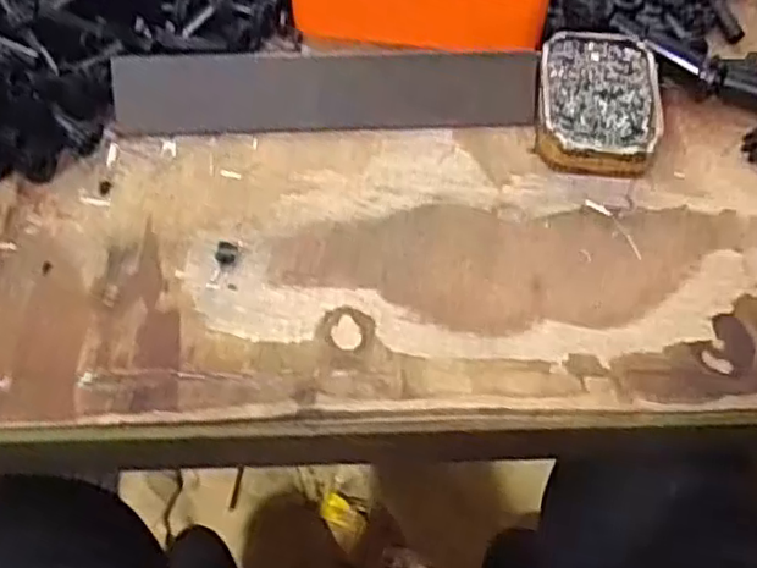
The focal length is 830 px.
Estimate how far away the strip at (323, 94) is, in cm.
43.2
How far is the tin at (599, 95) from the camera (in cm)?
44.1
